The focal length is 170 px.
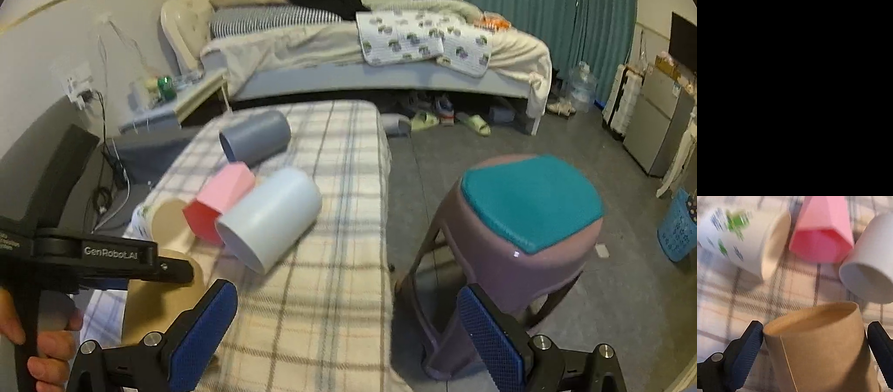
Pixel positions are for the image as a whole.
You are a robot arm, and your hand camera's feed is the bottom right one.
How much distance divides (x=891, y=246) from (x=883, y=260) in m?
0.025

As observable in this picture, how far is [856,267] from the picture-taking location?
0.531ft

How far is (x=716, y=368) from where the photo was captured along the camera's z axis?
0.069 metres

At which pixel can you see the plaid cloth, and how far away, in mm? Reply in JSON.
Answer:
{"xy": [699, 306], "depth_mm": 168}

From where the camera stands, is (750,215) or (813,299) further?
(813,299)

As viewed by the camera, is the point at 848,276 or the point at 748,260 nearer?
the point at 748,260

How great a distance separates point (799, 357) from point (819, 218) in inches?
4.77

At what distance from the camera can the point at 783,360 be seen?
90mm

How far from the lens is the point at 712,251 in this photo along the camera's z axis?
0.511ft

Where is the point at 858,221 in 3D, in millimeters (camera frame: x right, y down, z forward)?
(95, -111, 227)

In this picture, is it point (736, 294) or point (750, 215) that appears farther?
point (736, 294)

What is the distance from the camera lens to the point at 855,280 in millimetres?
178

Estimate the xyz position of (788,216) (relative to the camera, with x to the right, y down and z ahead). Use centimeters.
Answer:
(-0.7, -7.7, 15.5)

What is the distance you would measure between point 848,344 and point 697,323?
15.9 cm

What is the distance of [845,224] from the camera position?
0.155 metres

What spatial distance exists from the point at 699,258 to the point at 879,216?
0.228m

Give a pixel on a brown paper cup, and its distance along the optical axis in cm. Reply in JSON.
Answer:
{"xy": [824, 368], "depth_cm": 8.3}

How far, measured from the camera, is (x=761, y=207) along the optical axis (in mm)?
204

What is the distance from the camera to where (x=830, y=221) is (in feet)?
0.460
